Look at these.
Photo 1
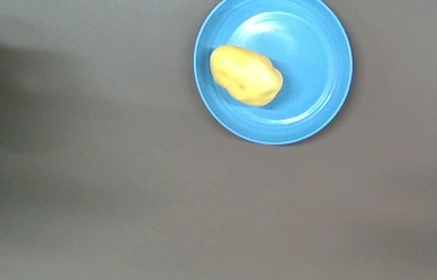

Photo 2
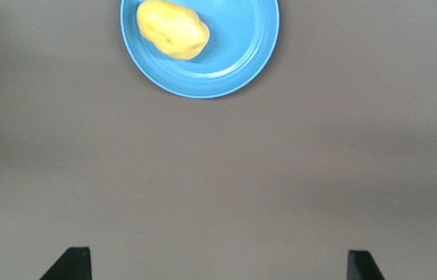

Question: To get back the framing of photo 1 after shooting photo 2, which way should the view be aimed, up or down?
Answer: up

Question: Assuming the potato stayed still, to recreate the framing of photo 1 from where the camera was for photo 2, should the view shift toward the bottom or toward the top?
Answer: toward the top

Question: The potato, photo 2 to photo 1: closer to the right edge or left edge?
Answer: right edge

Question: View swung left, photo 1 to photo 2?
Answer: no

